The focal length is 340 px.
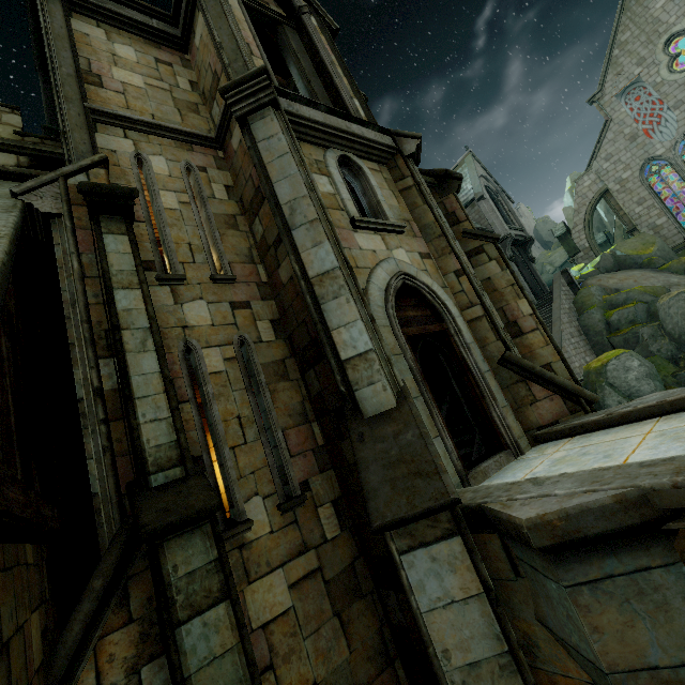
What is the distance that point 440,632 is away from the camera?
3486 millimetres

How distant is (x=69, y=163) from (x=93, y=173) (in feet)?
1.73

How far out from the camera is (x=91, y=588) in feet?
12.0

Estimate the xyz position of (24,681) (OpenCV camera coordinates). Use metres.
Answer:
(-2.33, 2.48, 2.51)

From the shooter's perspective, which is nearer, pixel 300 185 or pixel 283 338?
pixel 300 185

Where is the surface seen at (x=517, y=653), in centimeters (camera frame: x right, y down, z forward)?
(169, 300, 330)

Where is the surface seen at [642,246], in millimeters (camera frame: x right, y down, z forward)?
(22544, -7193, 25719)

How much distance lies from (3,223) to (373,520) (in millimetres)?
4873

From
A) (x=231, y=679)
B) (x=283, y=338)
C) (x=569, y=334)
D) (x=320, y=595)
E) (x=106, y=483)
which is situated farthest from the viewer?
(x=569, y=334)

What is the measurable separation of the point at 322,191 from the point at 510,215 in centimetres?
2867

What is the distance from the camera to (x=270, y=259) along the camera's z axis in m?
7.13

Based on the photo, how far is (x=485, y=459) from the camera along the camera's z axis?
5.99 m

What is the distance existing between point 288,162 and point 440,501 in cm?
555

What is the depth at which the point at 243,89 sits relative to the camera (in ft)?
19.5

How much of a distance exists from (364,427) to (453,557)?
170 cm

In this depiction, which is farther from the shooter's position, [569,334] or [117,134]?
[569,334]

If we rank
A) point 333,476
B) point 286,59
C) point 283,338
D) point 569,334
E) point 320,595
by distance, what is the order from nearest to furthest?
1. point 320,595
2. point 333,476
3. point 283,338
4. point 286,59
5. point 569,334

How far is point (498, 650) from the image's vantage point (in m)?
3.37

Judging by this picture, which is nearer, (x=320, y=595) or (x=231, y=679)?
(x=231, y=679)

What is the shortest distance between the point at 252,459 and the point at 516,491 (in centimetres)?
385

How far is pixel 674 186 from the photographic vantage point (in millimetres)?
38281

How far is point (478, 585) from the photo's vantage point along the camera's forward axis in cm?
351

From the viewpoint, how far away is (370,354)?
480cm
